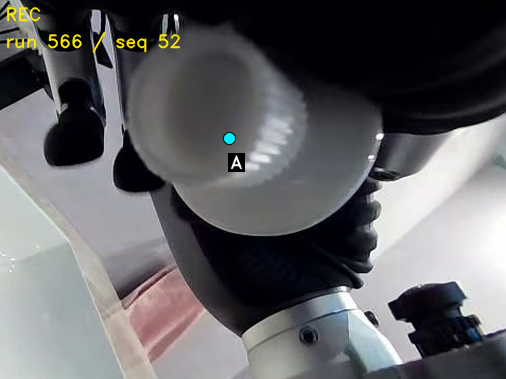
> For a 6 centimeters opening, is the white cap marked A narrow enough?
Yep.
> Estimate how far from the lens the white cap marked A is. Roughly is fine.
6 centimeters.
